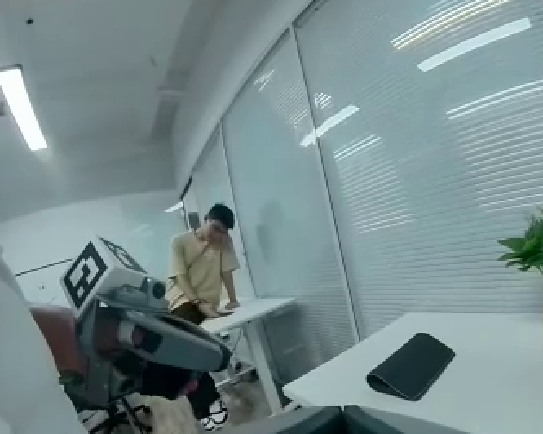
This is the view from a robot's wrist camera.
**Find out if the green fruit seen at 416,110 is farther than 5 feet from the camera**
I can't spot any green fruit.

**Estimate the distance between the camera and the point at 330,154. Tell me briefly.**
About 4.1 feet.

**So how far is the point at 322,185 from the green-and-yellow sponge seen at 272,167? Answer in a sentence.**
I don't see the green-and-yellow sponge anywhere in the frame.

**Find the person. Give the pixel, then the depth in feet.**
206,271, 6.1 feet

